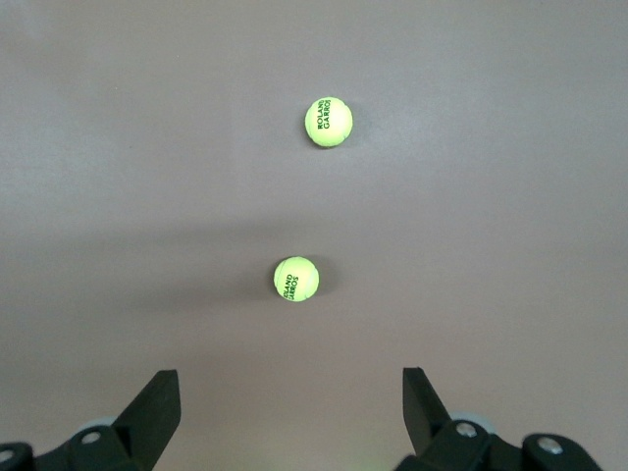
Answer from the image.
> Lateral shift needed to align the end effector with the yellow-green tennis ball seen at (328,117)? Use a full sentence.
The TCP must translate sideways to align with the yellow-green tennis ball seen at (328,117), by 3 cm to the right.
> vertical distance from gripper axis to the yellow-green tennis ball seen at (328,117) (tool frame)? Use a full sentence.
In the gripper's frame, the yellow-green tennis ball seen at (328,117)'s up/down displacement from the approach line is 18 cm up.
> If the hand keeps moving straight where it points, how far until the fingertips are level with the yellow-green tennis ball seen at (328,117)? Use a full sentence.
The along-axis distance from the fingertips to the yellow-green tennis ball seen at (328,117) works out to 38 cm.
